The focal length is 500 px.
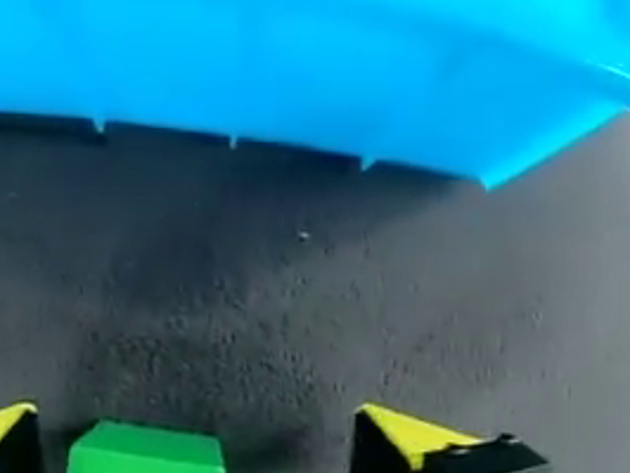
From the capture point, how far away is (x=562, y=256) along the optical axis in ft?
0.455

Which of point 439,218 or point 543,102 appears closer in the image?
point 543,102

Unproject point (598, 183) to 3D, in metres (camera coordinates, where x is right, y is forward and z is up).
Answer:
(0.095, 0.148, 0.017)

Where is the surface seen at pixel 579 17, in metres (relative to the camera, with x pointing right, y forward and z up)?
(0.058, 0.089, 0.045)

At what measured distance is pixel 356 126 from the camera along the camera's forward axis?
0.111 meters

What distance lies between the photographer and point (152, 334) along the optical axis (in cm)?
11.1

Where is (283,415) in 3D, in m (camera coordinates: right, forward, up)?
(-0.006, 0.113, -0.042)

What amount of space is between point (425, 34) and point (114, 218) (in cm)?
8.3

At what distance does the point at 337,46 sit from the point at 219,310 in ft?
0.218

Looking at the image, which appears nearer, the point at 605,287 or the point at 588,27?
the point at 588,27

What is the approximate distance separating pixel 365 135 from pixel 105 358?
80 mm

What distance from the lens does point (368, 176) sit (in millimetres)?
130

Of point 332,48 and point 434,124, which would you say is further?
point 434,124

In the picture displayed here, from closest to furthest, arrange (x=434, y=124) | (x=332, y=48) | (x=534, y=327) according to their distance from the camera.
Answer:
(x=332, y=48)
(x=434, y=124)
(x=534, y=327)

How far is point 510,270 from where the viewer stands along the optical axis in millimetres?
134

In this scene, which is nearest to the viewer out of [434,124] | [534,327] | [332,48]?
[332,48]

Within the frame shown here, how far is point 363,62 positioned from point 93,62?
0.168 feet

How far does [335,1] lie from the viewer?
0.208 ft

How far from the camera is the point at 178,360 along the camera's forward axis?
0.111 meters

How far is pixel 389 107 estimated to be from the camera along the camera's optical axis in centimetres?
9.9

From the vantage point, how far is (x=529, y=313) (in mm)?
132

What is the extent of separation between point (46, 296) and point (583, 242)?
15.4 centimetres

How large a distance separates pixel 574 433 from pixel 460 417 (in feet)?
0.140
